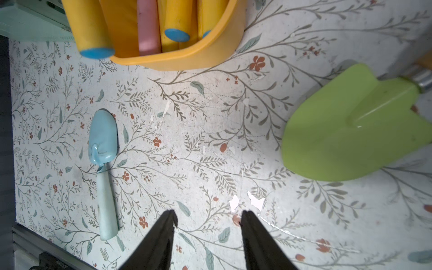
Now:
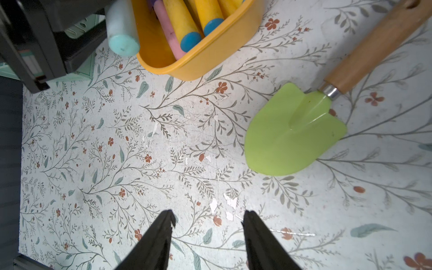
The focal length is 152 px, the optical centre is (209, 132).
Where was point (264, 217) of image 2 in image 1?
[297, 224]
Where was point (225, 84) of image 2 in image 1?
[262, 59]
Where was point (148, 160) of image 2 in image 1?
[156, 144]
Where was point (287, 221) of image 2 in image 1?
[325, 233]
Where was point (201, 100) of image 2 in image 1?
[228, 77]
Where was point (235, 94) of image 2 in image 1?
[274, 74]
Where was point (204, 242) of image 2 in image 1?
[220, 240]
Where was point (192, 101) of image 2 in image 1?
[216, 78]
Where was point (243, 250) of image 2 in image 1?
hidden
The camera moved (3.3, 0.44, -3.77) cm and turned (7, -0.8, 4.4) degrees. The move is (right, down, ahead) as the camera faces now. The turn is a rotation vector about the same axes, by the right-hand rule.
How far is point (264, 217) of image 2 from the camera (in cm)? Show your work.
Same point in image 1: (297, 224)
Lens distortion: small, but non-square pixels can throw off triangulation
Estimated depth ≈ 17.9 cm
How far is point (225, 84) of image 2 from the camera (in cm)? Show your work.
Same point in image 1: (262, 59)
Lens distortion: small, but non-square pixels can throw off triangulation
Estimated depth ≈ 20.8 cm
